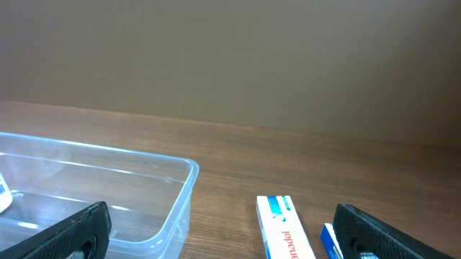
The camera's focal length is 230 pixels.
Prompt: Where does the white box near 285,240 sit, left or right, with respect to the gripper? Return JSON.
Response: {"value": "right"}

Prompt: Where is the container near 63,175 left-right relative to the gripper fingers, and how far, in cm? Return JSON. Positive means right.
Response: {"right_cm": -23.6}

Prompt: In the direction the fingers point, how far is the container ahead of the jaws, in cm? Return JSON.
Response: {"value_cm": 19.8}

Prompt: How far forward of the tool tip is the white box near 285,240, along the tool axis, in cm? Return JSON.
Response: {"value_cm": 13.1}

